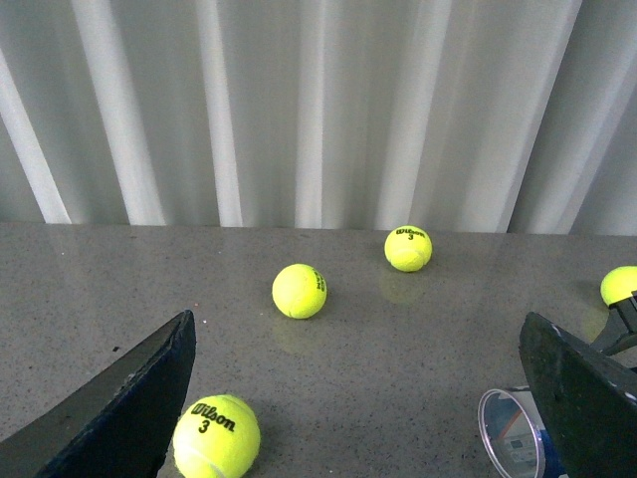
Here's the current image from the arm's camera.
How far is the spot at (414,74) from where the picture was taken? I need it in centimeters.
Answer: 57.7 cm.
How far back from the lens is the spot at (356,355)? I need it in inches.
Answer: 17.9 in.
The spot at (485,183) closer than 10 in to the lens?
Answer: No.
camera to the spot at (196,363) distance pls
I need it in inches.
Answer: 16.9 in.
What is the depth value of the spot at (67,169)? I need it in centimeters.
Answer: 63.5 cm.
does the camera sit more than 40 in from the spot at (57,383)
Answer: No.
